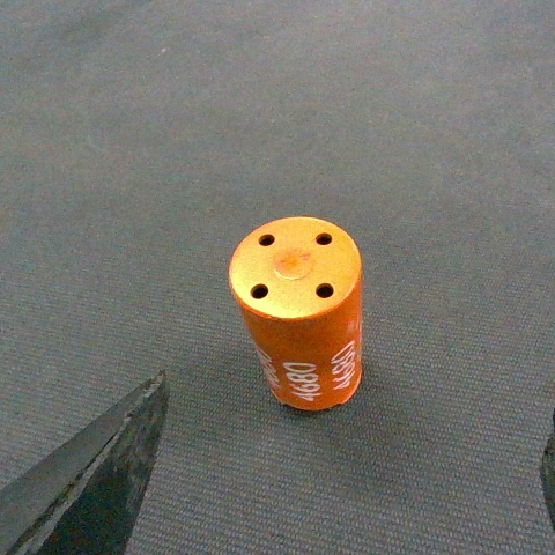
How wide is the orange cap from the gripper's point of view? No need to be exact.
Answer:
roughly 43 mm
